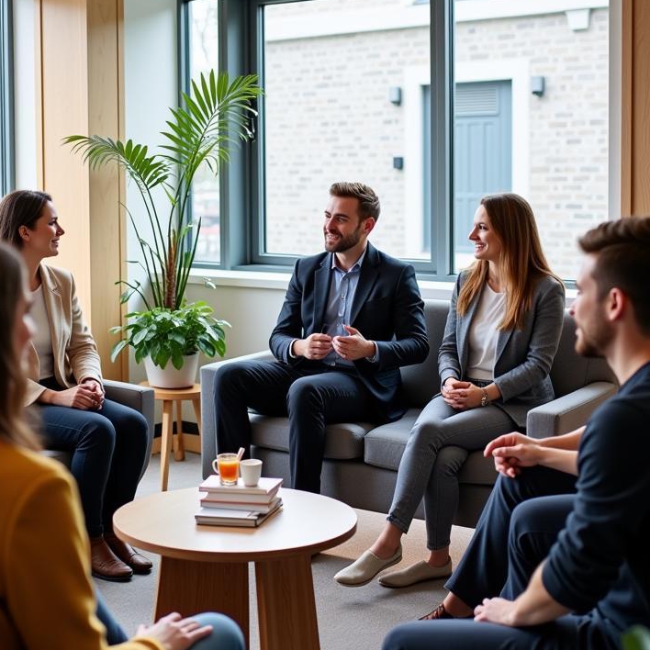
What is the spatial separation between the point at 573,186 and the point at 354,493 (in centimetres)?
180

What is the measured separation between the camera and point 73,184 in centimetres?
548

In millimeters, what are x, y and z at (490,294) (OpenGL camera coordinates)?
(588, 109, -4203)

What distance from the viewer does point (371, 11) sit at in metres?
5.58

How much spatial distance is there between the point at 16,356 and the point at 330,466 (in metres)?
2.69

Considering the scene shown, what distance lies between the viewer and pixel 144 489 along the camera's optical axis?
16.7 feet

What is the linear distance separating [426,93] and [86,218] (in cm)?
168

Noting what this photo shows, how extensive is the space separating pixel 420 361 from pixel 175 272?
1637 mm

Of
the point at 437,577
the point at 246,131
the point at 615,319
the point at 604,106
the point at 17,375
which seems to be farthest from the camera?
the point at 246,131

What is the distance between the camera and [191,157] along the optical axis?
5.38 m

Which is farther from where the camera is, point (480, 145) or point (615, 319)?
point (480, 145)

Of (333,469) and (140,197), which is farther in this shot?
(140,197)

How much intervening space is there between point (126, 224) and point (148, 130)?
0.53 m

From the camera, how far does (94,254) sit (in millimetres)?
5486

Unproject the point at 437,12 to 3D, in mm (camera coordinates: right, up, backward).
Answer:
(500, 1393, -5276)

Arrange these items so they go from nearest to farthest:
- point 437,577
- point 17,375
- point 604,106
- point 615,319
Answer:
1. point 17,375
2. point 615,319
3. point 437,577
4. point 604,106

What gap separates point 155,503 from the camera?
3263mm

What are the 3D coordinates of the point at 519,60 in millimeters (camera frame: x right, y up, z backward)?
(846, 1156, -5184)

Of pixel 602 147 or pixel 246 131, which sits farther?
pixel 246 131

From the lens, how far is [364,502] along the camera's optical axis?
13.5 feet

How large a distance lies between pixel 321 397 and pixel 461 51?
1.99 m

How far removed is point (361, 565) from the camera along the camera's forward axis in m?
3.86

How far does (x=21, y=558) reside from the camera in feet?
4.83
